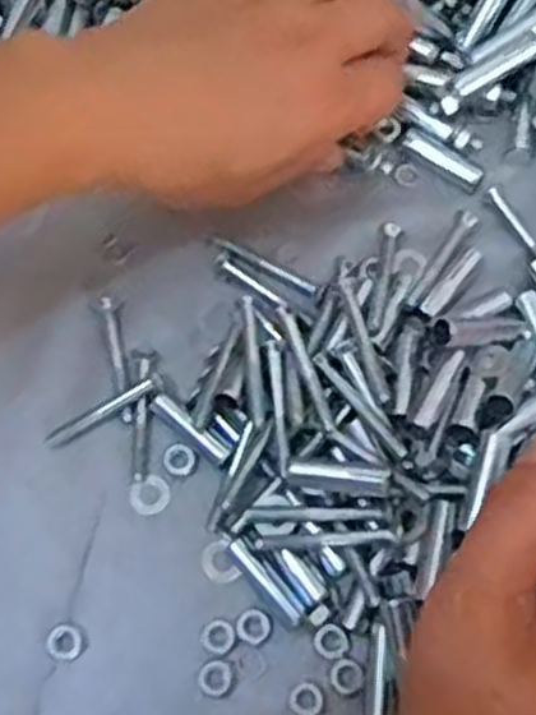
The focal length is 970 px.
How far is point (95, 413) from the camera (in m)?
0.397
